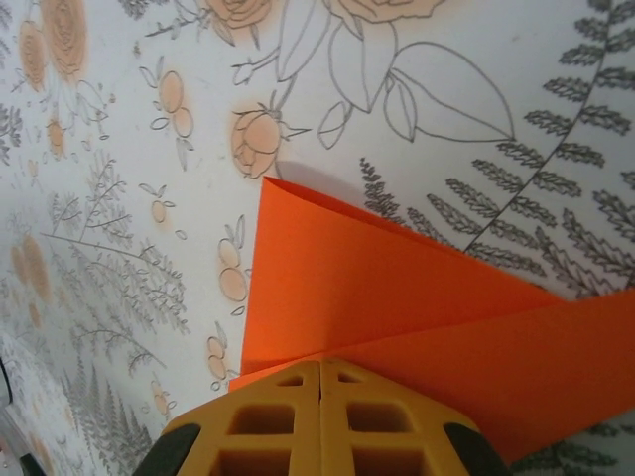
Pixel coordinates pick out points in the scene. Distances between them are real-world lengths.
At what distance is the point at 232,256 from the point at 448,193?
0.224ft

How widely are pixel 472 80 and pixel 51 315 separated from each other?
0.297 meters

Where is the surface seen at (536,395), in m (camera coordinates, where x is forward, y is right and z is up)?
(0.062, 0.035, -0.025)

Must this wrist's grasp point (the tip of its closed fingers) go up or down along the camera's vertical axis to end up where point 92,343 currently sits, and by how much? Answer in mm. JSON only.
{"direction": "down", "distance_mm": 26}

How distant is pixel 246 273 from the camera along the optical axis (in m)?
0.114

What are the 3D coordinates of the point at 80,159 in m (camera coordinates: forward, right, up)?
(0.171, -0.105, 0.034)

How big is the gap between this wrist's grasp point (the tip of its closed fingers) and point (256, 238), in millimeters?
39

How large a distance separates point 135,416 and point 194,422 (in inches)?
6.59

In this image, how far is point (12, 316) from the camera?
345mm

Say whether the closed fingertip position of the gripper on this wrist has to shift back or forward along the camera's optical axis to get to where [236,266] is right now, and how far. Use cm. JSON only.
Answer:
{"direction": "forward", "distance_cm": 2.3}

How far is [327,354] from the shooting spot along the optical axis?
0.091 metres

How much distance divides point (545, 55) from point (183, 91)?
0.308 feet

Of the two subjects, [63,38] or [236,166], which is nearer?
[236,166]

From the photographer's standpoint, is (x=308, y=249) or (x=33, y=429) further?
(x=33, y=429)

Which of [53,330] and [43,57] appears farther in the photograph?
[53,330]

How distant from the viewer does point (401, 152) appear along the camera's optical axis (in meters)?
0.075

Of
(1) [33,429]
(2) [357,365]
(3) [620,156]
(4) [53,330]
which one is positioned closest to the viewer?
(3) [620,156]

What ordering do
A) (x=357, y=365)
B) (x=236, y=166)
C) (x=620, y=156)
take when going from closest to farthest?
(x=620, y=156) < (x=357, y=365) < (x=236, y=166)

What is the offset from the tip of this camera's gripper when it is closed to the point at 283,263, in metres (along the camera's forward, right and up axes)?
(0.003, -0.009, 0.028)

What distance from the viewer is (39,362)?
31.7 centimetres

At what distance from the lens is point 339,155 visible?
0.084 m

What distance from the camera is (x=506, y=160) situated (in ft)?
0.209

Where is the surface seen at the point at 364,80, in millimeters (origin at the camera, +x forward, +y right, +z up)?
(76, 9, 31)

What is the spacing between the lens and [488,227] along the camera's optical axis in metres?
0.068

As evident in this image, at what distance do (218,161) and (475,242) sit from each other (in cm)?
7.3

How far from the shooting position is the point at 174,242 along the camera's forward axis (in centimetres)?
13.7
